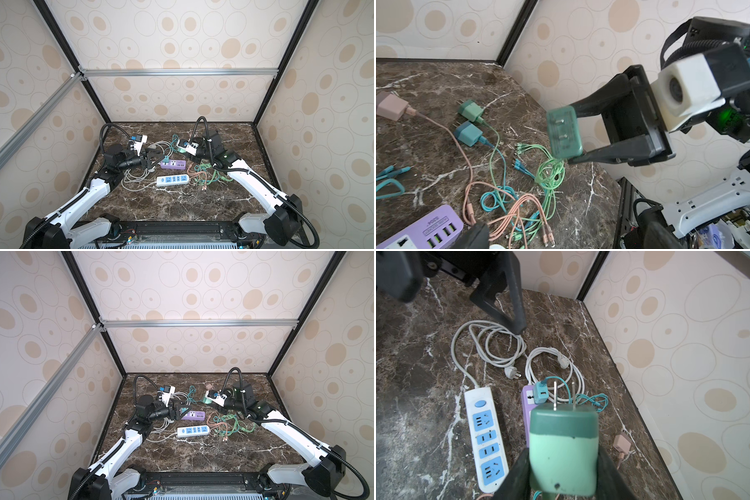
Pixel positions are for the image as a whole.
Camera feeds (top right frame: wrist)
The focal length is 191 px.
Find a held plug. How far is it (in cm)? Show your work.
Location: (563, 132)
Opposite edges: (549, 135), (579, 130)
Apparent span = sqrt((579 - 549)^2 + (135 - 130)^2) = 30 px
True span ≈ 2.8 cm
Depth = focal length * true span / apparent span = 191 * 2.8 / 30 = 17.8 cm
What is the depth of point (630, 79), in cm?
21.0
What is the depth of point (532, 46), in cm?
81.2
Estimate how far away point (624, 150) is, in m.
0.181
